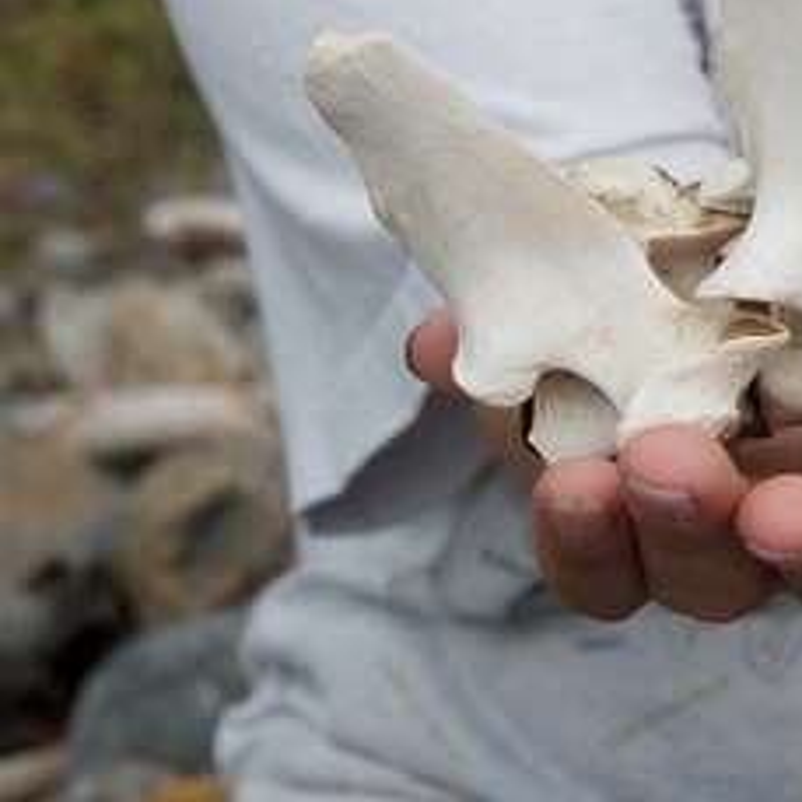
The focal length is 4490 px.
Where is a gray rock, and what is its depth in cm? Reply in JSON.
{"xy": [138, 337], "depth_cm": 216.4}
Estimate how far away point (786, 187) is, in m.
0.882
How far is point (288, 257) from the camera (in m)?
1.083
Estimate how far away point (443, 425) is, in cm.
104.3
